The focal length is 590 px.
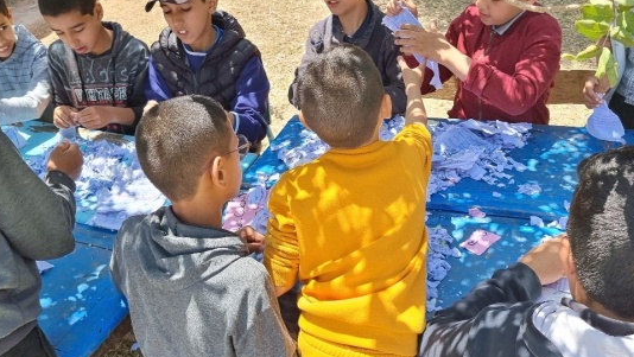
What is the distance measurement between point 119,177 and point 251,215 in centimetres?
81

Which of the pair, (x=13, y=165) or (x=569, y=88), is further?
(x=569, y=88)

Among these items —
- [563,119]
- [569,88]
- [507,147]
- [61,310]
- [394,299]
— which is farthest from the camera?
[563,119]

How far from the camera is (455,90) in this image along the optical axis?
3747 mm

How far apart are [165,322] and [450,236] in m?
1.15

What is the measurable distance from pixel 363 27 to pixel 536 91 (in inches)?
41.8

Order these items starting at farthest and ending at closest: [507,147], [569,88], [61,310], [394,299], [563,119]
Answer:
[563,119] > [569,88] > [507,147] > [61,310] > [394,299]

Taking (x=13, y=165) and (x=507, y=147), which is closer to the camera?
(x=13, y=165)

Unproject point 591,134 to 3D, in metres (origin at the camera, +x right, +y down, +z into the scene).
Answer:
(1.34, -0.21, 2.82)

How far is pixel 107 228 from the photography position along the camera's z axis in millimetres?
2634

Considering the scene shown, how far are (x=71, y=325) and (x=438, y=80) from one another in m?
2.11

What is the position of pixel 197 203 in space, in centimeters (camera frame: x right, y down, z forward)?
(-38, 8, 192)

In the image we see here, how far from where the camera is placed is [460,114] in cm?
337

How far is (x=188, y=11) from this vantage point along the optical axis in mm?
3308

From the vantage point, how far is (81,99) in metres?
3.76

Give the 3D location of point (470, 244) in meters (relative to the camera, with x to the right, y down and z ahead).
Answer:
(0.60, 0.26, 2.26)

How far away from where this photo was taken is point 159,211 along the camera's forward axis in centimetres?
190

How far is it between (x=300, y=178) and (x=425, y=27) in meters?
1.32

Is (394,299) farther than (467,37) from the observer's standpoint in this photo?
No

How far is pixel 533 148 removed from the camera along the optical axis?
9.19 ft

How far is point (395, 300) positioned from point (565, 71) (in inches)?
86.9

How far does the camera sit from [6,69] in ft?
12.6

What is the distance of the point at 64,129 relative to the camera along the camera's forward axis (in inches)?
130
